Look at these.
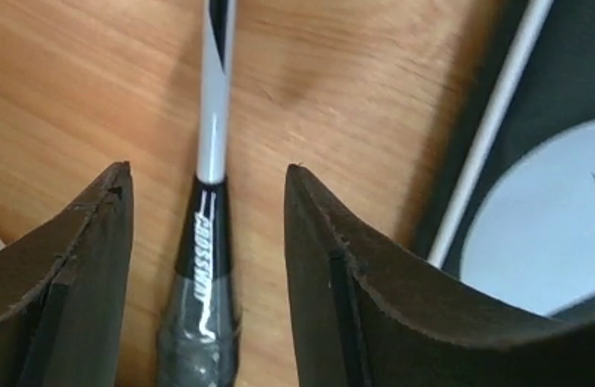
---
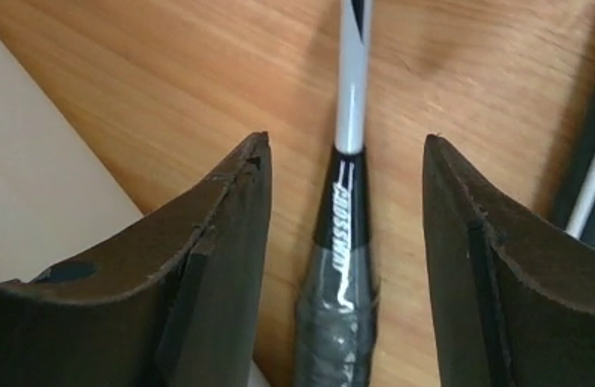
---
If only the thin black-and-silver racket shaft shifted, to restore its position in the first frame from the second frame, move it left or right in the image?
left
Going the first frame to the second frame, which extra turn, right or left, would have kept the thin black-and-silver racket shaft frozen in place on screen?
right
